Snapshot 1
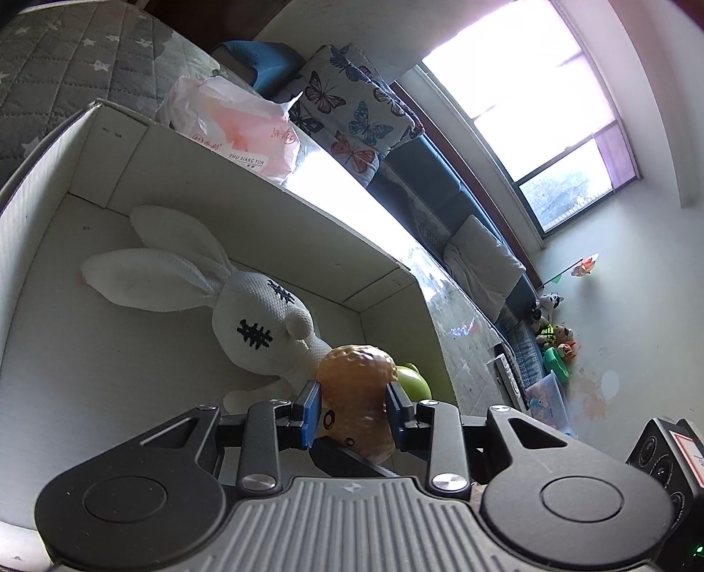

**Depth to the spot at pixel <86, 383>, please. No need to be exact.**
0.11 m

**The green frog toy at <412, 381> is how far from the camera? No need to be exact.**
0.20 m

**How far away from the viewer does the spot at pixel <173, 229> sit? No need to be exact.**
0.15 m

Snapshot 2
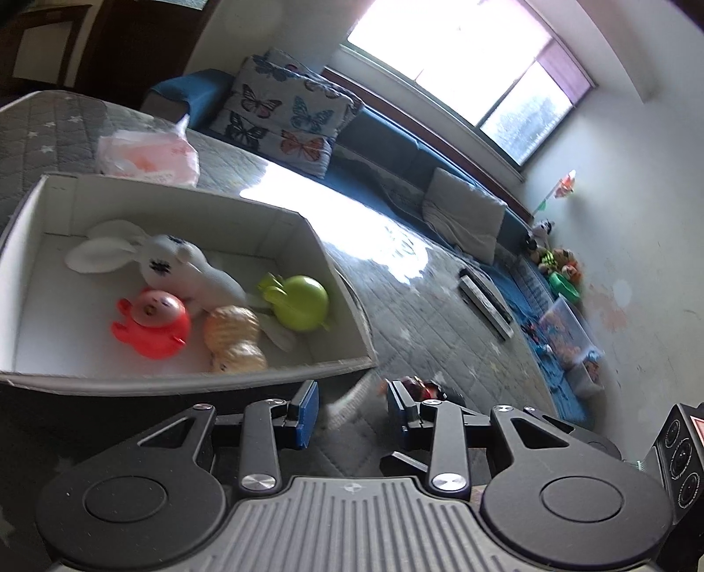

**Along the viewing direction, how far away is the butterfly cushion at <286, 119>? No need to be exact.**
1.33 m

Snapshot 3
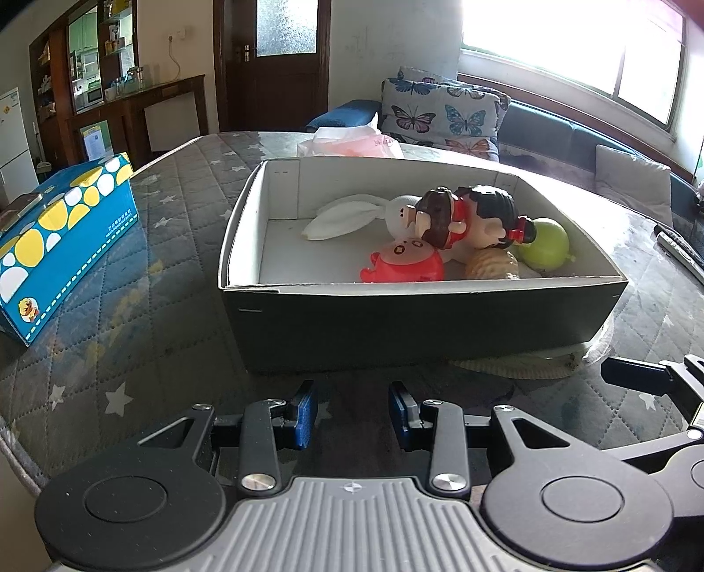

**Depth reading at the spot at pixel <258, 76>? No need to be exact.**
1.85 m

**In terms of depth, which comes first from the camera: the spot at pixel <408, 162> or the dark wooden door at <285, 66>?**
the spot at pixel <408, 162>

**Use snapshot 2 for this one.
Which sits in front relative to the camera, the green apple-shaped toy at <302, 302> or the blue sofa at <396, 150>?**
the green apple-shaped toy

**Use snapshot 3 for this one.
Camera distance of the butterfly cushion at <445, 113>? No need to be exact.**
1.33 m

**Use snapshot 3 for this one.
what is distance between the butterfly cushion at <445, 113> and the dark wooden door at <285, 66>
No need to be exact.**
1.24 m

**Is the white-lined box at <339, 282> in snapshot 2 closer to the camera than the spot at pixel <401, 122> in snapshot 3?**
yep

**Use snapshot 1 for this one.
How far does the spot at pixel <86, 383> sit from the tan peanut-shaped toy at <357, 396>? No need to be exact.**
0.12 m

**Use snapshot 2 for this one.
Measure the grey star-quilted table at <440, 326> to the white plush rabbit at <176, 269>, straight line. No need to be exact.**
0.38 m

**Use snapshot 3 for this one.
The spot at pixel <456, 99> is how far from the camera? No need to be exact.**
1.30 m

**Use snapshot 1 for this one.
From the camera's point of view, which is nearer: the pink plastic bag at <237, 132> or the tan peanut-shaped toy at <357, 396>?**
the tan peanut-shaped toy

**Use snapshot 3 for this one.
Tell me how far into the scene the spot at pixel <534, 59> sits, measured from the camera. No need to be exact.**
1.69 m

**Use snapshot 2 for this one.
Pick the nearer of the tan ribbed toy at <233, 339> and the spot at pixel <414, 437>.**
the spot at pixel <414, 437>

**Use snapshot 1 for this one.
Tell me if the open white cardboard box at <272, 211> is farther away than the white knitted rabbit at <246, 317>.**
yep

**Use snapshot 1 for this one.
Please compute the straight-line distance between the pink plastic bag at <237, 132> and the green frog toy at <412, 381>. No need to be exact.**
0.22 m

